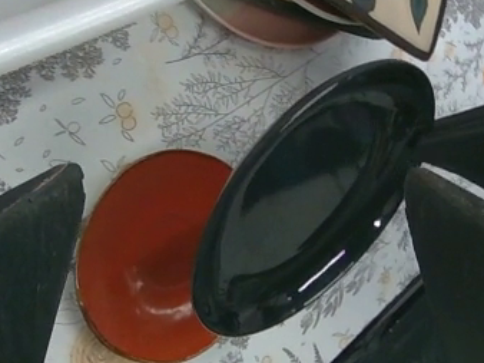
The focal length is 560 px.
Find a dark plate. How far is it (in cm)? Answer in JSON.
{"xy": [314, 191], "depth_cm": 27.0}
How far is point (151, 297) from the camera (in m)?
0.311
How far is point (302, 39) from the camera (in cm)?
39.0
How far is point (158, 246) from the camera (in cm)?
32.1
